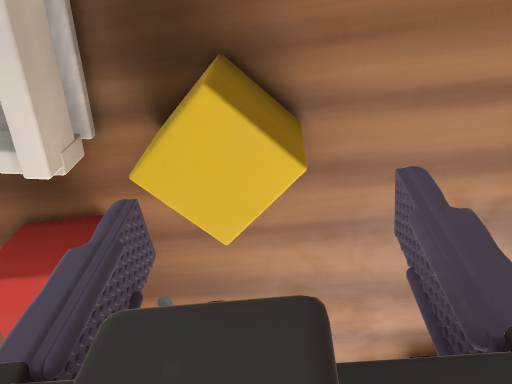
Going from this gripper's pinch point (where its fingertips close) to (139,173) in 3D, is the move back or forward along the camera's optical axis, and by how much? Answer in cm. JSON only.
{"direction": "forward", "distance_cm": 4.9}

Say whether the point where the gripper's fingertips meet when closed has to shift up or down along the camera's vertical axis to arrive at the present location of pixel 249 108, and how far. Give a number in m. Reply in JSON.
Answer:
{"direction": "up", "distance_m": 0.050}

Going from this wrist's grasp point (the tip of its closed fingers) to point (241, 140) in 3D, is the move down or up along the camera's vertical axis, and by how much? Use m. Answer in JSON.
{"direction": "up", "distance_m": 0.033}

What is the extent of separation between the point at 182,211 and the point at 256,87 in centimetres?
8.4

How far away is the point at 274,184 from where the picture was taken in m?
0.207

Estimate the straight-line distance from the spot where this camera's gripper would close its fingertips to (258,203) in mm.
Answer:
55

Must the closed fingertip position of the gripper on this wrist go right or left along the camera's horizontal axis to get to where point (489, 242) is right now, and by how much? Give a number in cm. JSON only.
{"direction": "right", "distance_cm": 5.5}

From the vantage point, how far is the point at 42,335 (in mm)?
99

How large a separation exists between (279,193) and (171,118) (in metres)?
0.069

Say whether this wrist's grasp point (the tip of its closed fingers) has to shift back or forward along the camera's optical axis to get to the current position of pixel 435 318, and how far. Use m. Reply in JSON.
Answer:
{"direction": "back", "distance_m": 0.043}

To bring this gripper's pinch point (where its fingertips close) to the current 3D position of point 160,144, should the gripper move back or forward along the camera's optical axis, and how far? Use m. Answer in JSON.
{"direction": "forward", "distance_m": 0.040}

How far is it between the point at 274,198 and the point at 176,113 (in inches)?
2.55

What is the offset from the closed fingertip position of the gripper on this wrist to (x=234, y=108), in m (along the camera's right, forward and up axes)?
(-0.014, 0.031, 0.047)

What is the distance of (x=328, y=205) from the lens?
28.7 cm

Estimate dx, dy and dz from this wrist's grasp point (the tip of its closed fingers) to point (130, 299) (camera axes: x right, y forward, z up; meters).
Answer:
(-0.047, -0.018, -0.028)

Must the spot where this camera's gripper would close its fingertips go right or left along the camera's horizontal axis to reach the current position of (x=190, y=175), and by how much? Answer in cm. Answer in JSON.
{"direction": "left", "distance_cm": 3.7}

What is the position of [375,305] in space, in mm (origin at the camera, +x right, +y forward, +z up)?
(96, 332, -91)

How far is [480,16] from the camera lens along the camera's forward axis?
223mm

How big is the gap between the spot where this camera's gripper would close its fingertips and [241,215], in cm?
6.0

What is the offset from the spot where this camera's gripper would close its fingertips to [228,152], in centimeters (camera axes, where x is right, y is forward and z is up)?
(-1.7, 4.1, 2.8)
